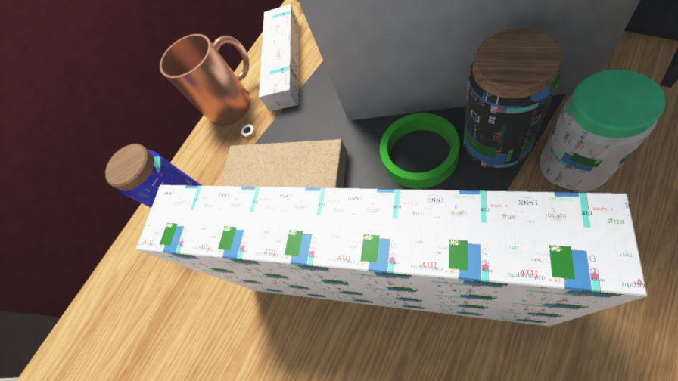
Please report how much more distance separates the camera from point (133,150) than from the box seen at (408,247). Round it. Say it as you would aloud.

nineteen centimetres

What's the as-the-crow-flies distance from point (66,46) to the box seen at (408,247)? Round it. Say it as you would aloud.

seventy-two centimetres

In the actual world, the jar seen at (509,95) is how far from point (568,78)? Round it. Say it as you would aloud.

seventeen centimetres

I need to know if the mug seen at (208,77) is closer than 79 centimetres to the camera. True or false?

true

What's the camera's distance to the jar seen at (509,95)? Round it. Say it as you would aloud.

twenty-nine centimetres

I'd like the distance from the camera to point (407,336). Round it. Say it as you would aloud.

thirty-six centimetres

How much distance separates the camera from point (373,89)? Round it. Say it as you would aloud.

forty-three centimetres

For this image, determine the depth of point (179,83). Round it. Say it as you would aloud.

forty-seven centimetres

